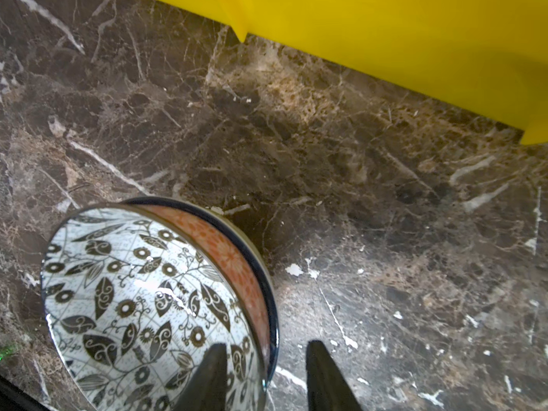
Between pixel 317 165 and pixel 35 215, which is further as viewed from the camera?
pixel 35 215

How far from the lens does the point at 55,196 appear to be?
201mm

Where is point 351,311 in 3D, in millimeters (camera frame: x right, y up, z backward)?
(49, -63, -168)

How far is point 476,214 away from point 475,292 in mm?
43

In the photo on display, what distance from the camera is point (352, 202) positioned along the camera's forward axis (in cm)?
15.9

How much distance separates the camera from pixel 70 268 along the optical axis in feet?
0.411

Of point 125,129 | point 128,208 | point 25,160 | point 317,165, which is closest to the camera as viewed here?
point 128,208

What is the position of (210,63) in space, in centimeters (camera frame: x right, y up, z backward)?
(-4.0, 8.4, -16.5)

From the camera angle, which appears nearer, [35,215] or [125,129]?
[125,129]

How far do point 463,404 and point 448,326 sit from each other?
48 mm

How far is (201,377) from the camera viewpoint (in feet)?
0.245

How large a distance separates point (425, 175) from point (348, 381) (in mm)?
132

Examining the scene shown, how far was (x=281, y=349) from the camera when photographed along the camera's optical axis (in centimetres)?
18.1

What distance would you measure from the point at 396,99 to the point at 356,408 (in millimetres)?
140

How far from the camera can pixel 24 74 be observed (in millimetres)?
192

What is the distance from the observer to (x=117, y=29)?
0.174 metres

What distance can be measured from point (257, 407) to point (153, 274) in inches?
3.75

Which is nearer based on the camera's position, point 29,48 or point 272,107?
point 272,107

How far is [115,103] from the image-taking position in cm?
18.1

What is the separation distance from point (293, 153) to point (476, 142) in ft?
0.324

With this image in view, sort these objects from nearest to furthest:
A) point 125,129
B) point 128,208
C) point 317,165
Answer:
point 128,208, point 317,165, point 125,129

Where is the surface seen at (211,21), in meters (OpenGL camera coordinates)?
(-0.039, 0.107, -0.161)

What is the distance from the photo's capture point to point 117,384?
140 mm
